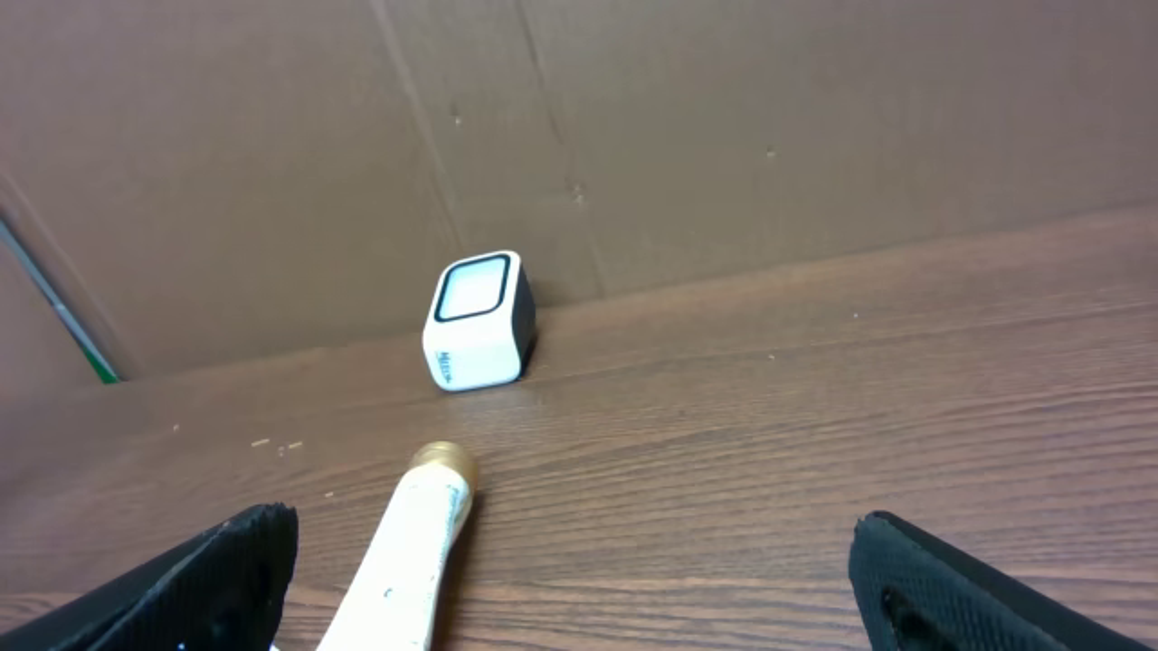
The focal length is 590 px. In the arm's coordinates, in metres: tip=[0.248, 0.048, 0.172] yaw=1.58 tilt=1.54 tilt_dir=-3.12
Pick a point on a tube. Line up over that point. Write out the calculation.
Tube: pixel (384, 621)
Going straight down, the gripper lands: below the image
Error right in the image ≈ -0.141 m
Error up in the image ≈ 0.122 m
Image right, in the arm's axes = (cos(yaw), sin(yaw)) = (cos(1.58), sin(1.58)) = (-0.009, 1.000)
Image up, in the arm's axes = (-sin(yaw), cos(yaw)) = (-1.000, -0.009)
Move = error right · image right + error up · image up = -0.141 · (-0.009, 1.000) + 0.122 · (-1.000, -0.009) = (-0.121, -0.142) m
Goal = tip + move = (0.248, 0.048) + (-0.121, -0.142) = (0.127, -0.094) m
Distance to move = √((-0.121)² + (-0.142)²) = 0.187 m
Lined up to begin with (within 0.02 m)? 0.187 ≥ 0.02, so no
